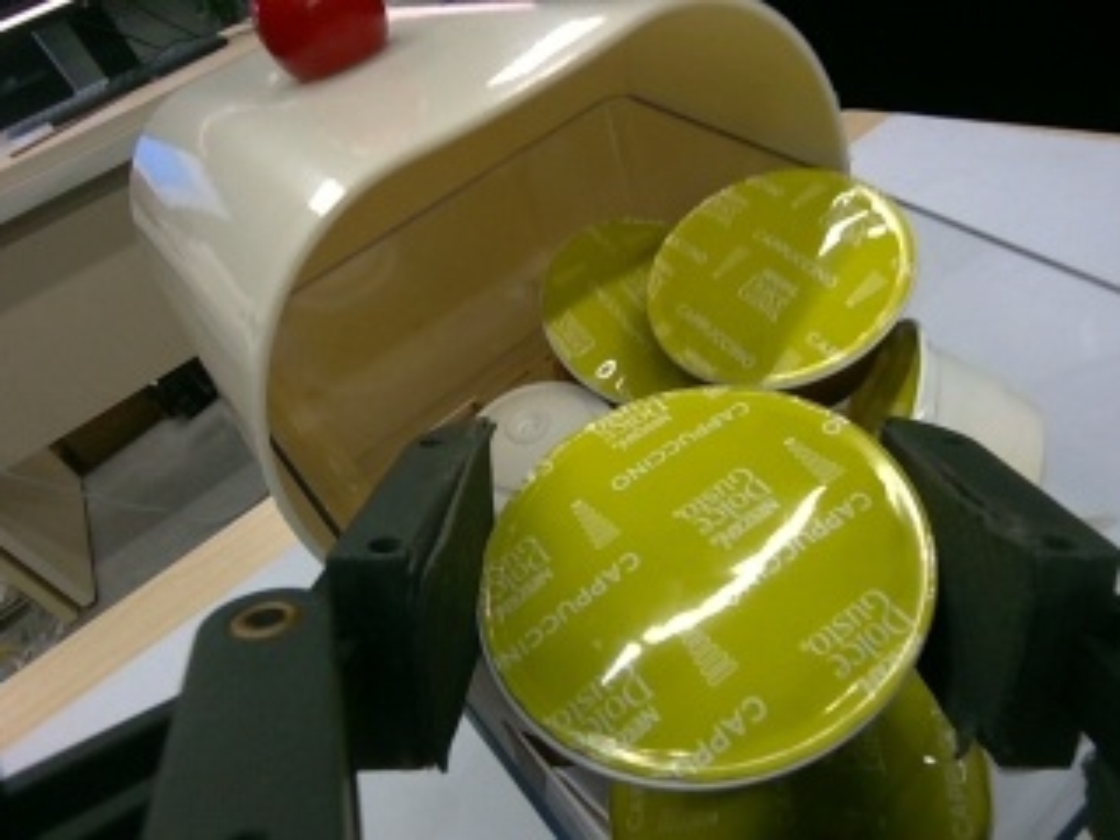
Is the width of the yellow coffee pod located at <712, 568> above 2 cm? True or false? true
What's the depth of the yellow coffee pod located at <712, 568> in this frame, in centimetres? 7.8 cm
